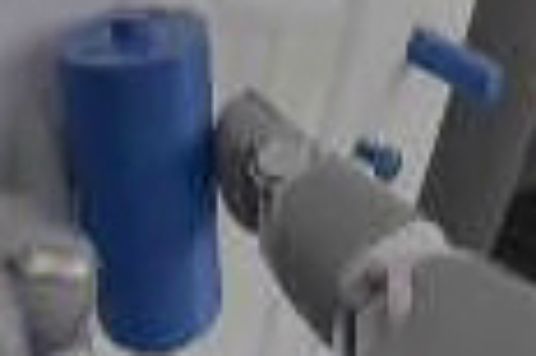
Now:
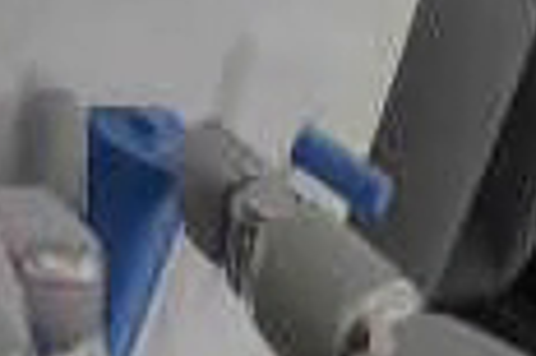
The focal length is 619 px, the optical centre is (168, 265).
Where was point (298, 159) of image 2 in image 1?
[413, 56]
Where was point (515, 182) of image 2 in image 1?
out of view
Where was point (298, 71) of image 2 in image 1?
out of view
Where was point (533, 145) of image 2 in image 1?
out of view
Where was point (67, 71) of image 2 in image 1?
out of view
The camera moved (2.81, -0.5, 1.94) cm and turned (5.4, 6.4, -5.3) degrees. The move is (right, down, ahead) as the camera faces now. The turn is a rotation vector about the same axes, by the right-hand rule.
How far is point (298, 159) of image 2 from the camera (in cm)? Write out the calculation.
In image 1: (413, 56)
Lens distortion: too large to triangulate
Estimated depth ≈ 24.9 cm
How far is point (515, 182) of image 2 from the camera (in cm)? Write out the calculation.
In image 1: out of view, so can't triangulate
Estimated depth ≈ 127.6 cm
